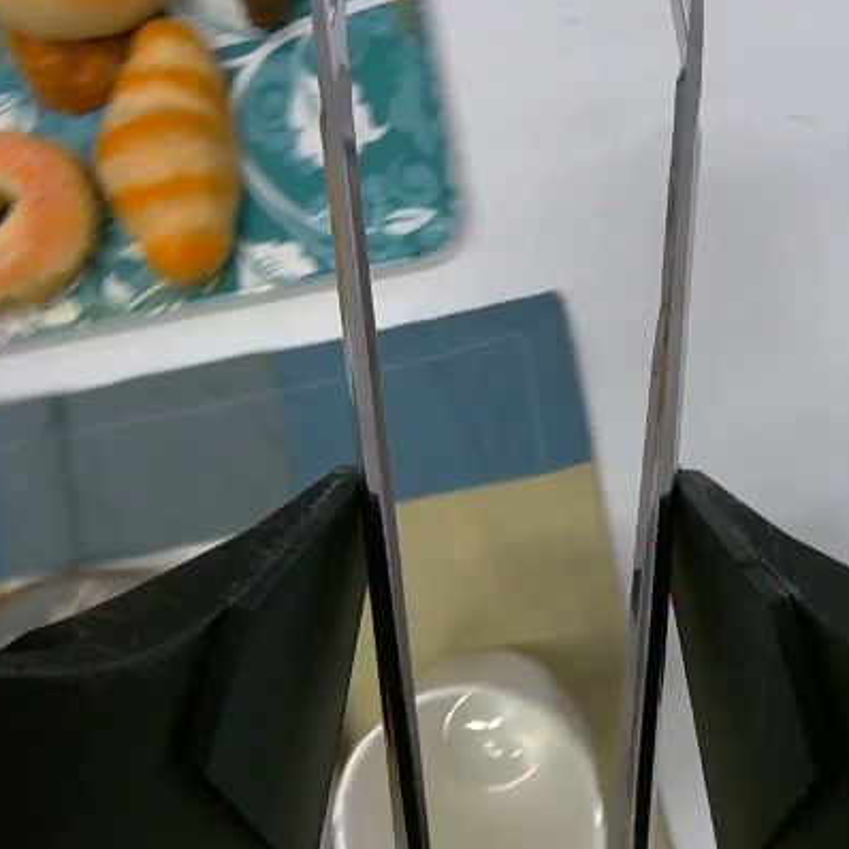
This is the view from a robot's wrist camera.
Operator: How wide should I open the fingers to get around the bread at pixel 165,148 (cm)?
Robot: About 6 centimeters.
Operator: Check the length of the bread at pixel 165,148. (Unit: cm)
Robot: About 13 centimeters.
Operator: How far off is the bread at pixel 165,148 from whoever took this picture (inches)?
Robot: About 15 inches.
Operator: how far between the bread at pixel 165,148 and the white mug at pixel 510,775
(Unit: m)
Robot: About 0.31 meters.
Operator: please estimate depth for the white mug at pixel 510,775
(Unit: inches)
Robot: About 13 inches.
